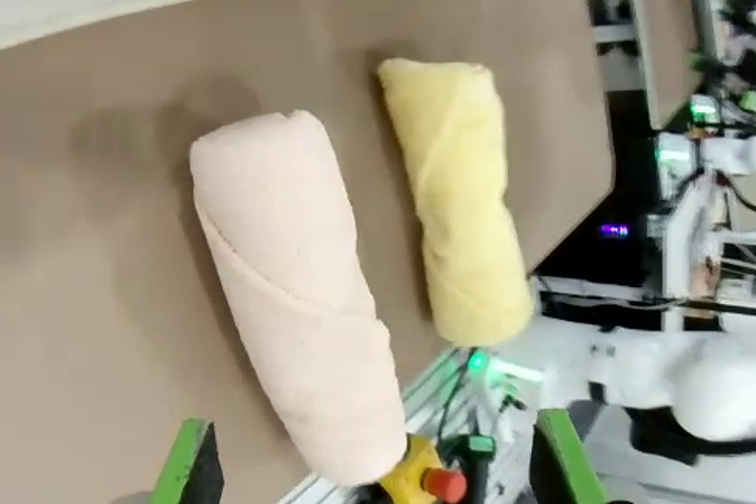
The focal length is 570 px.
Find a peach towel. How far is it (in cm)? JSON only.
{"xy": [300, 294], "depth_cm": 27.1}
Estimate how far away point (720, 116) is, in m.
1.923
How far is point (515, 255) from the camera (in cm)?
41.5
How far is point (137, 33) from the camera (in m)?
0.260
